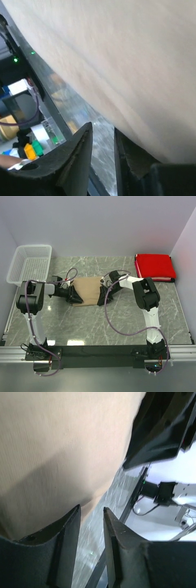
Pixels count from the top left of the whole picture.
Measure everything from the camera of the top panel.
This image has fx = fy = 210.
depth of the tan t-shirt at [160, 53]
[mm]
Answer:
72 millimeters
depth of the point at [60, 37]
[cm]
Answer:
12.9 centimeters
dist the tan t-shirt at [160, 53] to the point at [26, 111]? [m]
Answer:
2.620 meters
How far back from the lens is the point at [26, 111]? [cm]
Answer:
254.3 centimeters
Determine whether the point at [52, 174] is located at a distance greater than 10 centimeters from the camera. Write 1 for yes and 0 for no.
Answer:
0
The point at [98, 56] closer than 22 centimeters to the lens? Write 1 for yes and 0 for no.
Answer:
1
